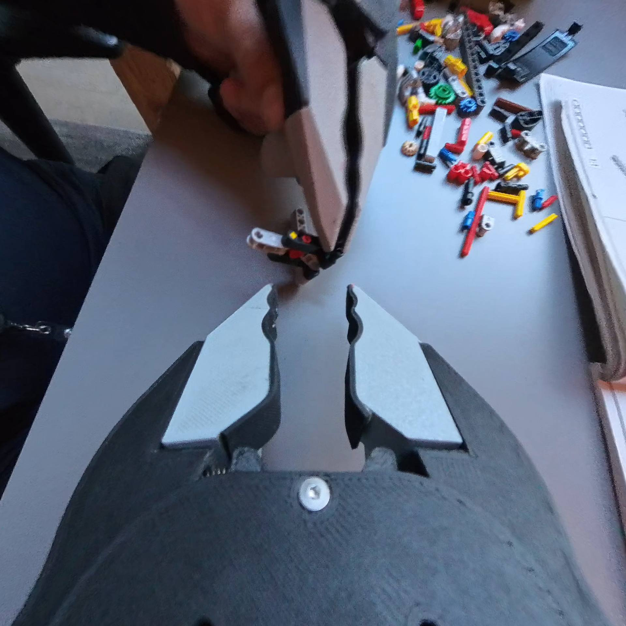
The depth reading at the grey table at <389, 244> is 19.0 centimetres.
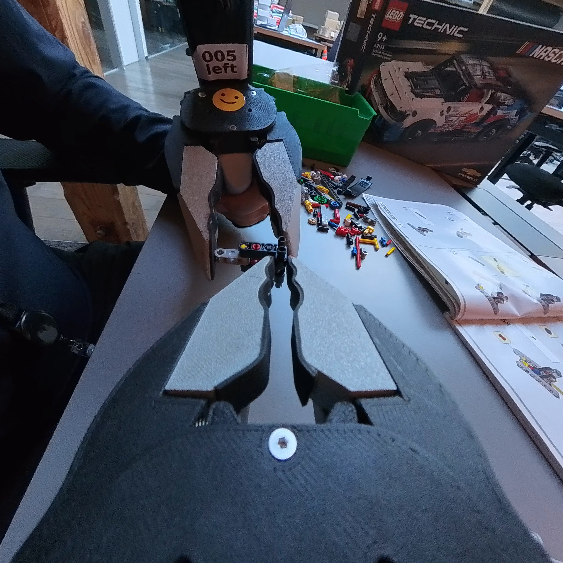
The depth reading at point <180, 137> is 17.7 centimetres.
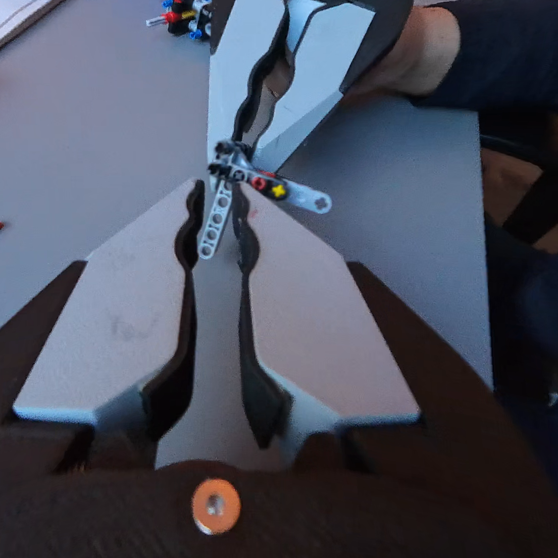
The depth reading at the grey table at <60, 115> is 21.2 centimetres.
